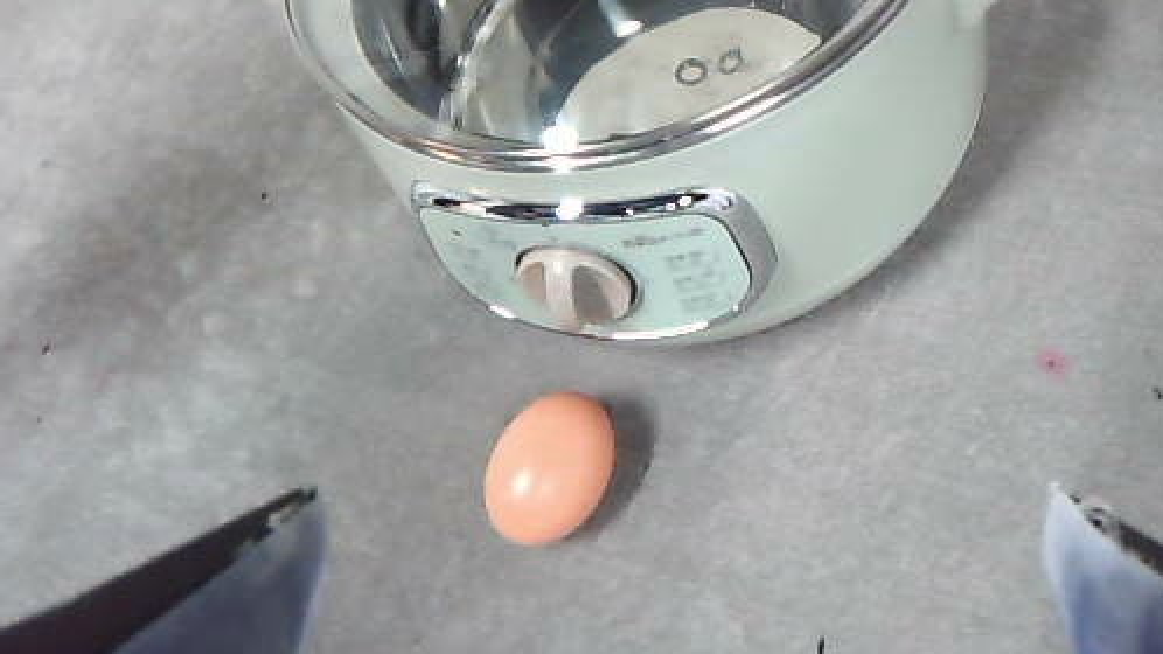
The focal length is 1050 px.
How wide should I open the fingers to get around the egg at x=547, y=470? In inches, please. 1.8 inches
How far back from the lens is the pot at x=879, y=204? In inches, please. 14.3 inches
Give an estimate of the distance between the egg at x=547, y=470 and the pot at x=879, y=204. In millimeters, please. 149 millimeters
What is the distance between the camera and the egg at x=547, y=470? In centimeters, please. 37.1 centimeters
